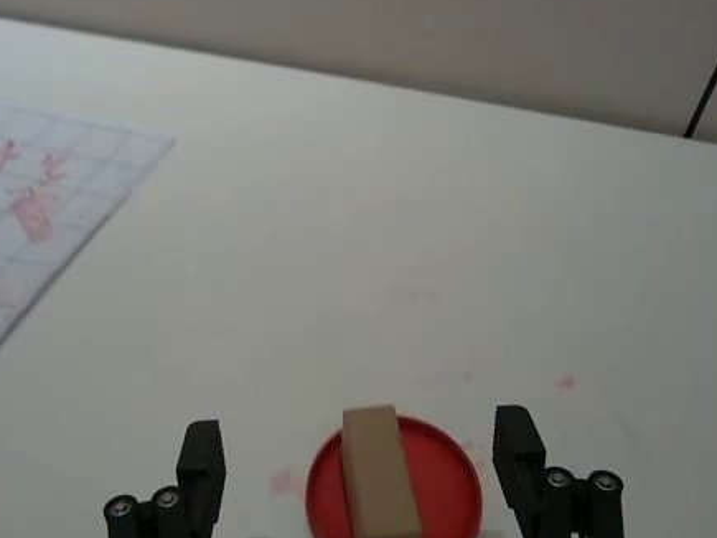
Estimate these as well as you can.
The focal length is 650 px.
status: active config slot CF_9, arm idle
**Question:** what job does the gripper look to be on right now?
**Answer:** Likely picking or placing a block

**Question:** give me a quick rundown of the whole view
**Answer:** A white tabletop fills most of the frame, with a plain wall behind it. Two black gripper fingers are open at the bottom, on either side of a round red dish with a tan block on it. Part of a patterned sheet or mat shows at the left edge.

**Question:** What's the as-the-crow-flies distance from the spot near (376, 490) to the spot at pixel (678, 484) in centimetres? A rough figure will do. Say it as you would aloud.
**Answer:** fourteen centimetres

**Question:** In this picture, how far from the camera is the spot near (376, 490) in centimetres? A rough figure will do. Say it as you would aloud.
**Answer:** twenty-one centimetres

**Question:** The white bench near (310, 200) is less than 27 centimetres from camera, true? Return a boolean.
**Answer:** false

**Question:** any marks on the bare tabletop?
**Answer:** Yes, faint reddish smudges

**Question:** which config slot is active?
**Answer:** CF_9

